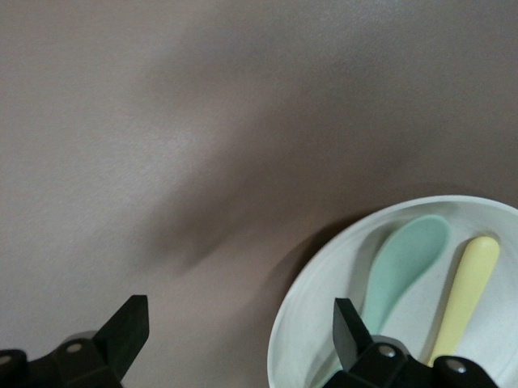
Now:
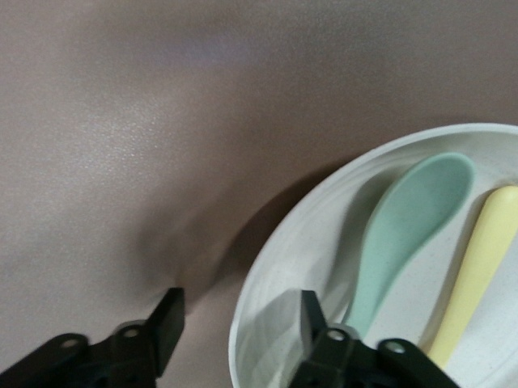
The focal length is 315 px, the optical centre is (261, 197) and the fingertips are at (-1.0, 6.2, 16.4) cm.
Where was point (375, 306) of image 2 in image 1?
[379, 327]
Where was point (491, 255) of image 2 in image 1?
[473, 289]
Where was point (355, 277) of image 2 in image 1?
[363, 303]
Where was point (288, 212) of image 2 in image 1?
[314, 252]
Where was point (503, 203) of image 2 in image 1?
[479, 249]
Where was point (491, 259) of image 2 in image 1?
[473, 292]
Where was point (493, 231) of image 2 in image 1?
[473, 271]
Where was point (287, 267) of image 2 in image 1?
[311, 294]
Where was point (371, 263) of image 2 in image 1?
[376, 293]
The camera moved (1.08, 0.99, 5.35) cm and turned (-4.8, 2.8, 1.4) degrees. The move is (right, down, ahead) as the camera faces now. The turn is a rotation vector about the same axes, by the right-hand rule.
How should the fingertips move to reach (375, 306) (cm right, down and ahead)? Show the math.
Same point in image 1: (379, 327)
Lens distortion: small, but there's too little parallax to triangulate reliably
Estimated depth ~ 15.2 cm
Right of the camera = (x - centre x) * depth / focal length = (375 - 261) * 15.2 / 315 = 5.5 cm
Down from the camera = (y - centre y) * depth / focal length = (306 - 197) * 15.2 / 315 = 5.3 cm
Offset = (right, down, depth) - fingertips = (5.5, 5.3, 15.2) - (-1.0, 6.2, 16.4) = (6.5, -0.9, -1.2) cm
Between the fingers? no
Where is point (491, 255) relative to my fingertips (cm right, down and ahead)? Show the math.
Same point in image 1: (473, 289)
Lens distortion: small
Without the rotation = (473, 289) rotated by (4.8, -2.8, -1.4) degrees = (449, 254)
Disparity in x = 449 - 491 = -42 px
Pixels from centre = 449 - 261 = 188 px
Depth = (focal length * move right - pixels from centre * move ahead) / disparity = (315 * 1.08 - 188 * 5.35) / (-42) = (340.2 - 1005.8) / (-42) = -665.6 / (-42) = 15.8 cm
Right of the camera = (x - centre x) * depth / focal length = (491 - 261) * 15.8 / 315 = 11.5 cm
Down from the camera = (y - centre y) * depth / focal length = (255 - 197) * 15.8 / 315 = 2.9 cm
Offset = (right, down, depth) - fingertips = (11.5, 2.9, 15.8) - (-1.0, 6.2, 16.4) = (12.5, -3.3, -0.6) cm
Between the fingers? no
